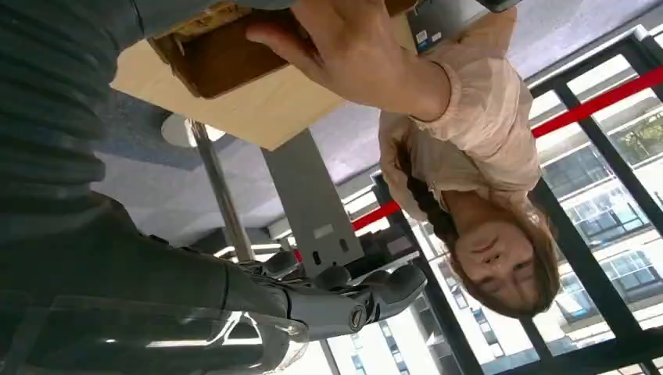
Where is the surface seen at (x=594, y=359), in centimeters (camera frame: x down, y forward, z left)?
(160.7, 317.6, -249.4)

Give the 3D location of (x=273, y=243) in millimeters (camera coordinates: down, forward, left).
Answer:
(602, 3853, 661)

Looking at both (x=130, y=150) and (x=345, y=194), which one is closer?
(x=130, y=150)

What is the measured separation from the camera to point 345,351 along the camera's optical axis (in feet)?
11.565

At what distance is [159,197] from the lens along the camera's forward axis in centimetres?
247.5

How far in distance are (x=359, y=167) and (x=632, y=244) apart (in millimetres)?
2584

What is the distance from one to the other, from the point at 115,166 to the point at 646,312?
429.2cm

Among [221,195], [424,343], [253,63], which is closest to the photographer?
[253,63]

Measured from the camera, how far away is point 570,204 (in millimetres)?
3133

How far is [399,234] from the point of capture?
1255 mm

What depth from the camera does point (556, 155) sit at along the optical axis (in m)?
3.189

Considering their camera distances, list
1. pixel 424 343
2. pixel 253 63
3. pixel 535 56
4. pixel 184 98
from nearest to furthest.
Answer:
1. pixel 253 63
2. pixel 184 98
3. pixel 535 56
4. pixel 424 343

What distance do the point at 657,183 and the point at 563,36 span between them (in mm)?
1558

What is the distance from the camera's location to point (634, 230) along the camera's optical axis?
2.959 metres

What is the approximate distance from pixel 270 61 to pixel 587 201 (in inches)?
145.92

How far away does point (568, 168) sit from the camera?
314.5 cm

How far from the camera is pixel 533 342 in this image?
329.8 cm

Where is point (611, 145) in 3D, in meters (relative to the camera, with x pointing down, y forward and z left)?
(-0.397, 2.961, -2.479)

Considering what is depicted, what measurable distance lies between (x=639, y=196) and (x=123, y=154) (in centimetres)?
394.1

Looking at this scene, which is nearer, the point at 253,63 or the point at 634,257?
the point at 253,63

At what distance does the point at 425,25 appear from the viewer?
0.499 m

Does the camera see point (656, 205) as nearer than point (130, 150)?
No

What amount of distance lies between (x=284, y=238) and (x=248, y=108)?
337.8cm
